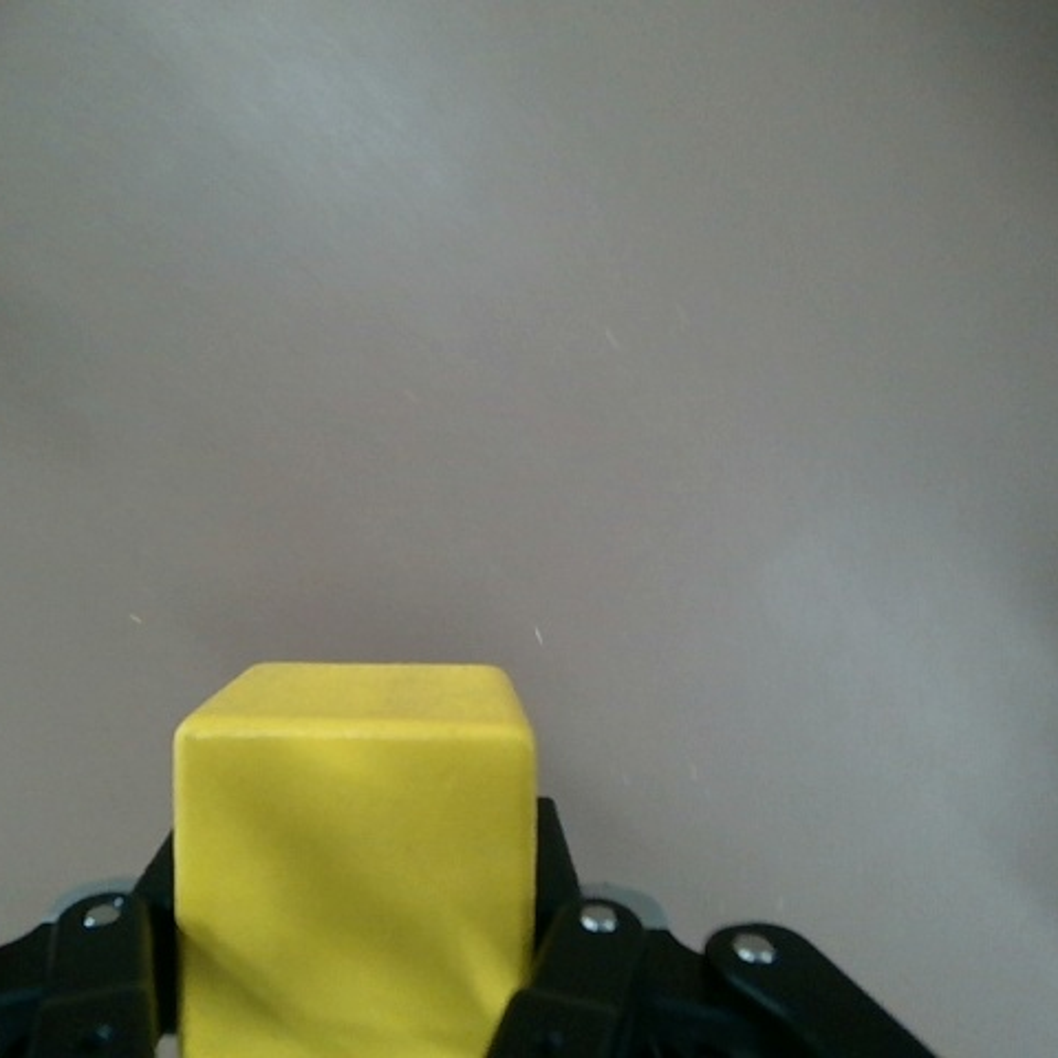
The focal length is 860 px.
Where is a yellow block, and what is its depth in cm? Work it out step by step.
Location: (353, 799)
Edge pixels: (177, 860), (532, 860)
Size in the image = 532 - 177 = 355 px
True size ≈ 4.8 cm
Depth = focal length · true size / size in the image = 860 · 4.8 / 355 = 11.6 cm
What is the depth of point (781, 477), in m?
0.407
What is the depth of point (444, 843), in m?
0.115
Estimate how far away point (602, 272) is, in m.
0.388
